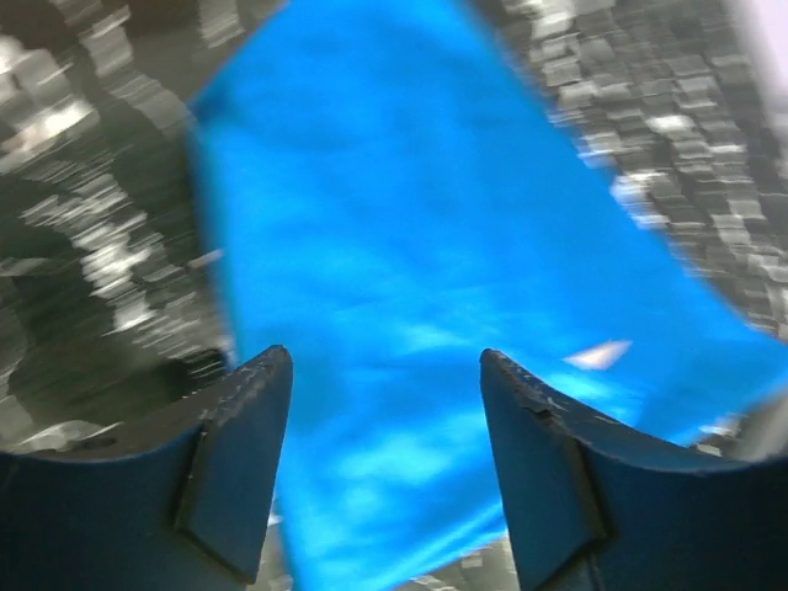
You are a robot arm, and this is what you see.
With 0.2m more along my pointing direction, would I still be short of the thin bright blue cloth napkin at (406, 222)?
No.
